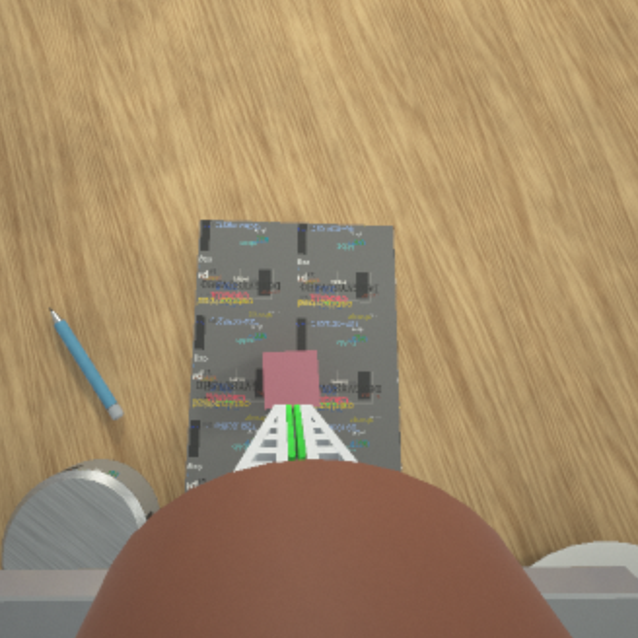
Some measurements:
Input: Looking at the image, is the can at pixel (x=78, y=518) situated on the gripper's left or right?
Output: left
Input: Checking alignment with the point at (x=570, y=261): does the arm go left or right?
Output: right
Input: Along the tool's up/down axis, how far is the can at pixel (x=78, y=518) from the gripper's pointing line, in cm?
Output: down: 9.8 cm
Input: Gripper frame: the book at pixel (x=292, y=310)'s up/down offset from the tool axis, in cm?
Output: up: 0.9 cm
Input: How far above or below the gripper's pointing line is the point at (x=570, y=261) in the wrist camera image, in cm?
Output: up: 4.1 cm
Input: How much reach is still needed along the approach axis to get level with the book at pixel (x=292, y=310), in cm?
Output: 13.1 cm
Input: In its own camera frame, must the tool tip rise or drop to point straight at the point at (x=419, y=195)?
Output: up
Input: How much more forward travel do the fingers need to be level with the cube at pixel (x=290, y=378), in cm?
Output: 8.2 cm
